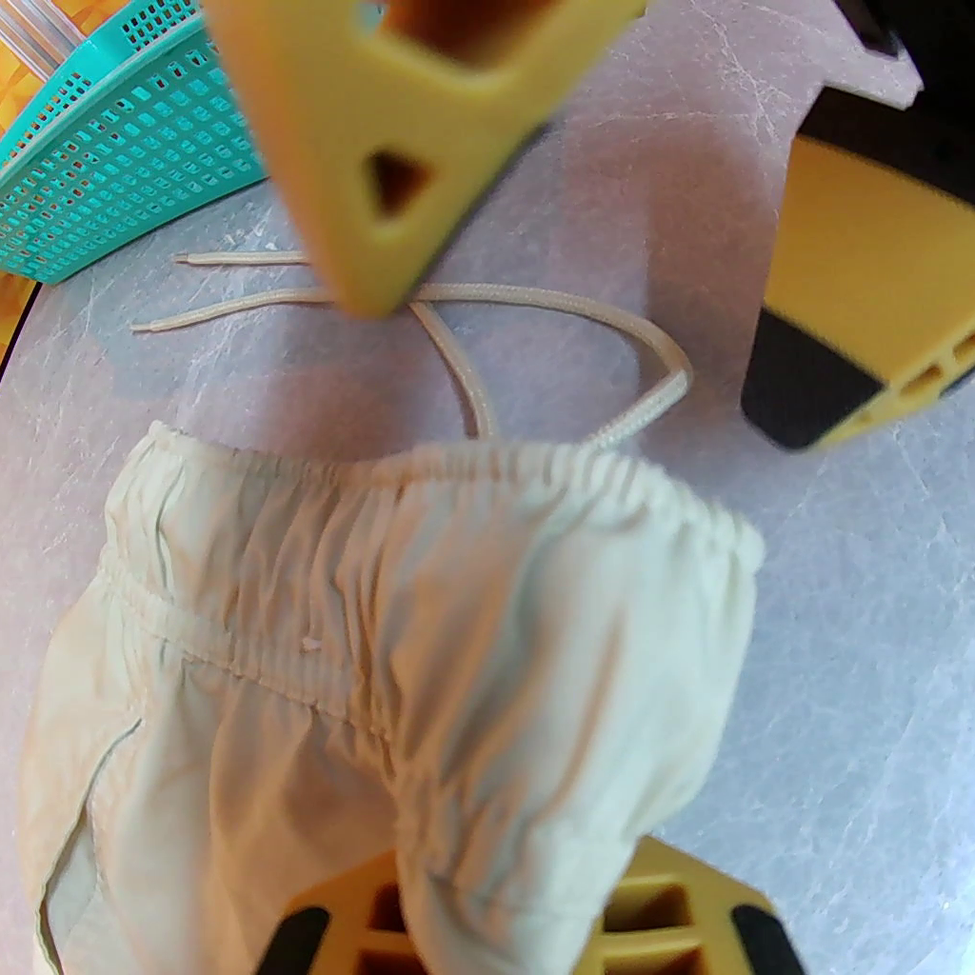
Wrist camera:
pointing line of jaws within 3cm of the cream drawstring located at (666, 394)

no

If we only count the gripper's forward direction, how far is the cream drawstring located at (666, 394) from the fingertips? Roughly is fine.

9cm

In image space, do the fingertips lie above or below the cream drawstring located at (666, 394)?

below

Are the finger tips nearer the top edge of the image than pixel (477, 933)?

yes

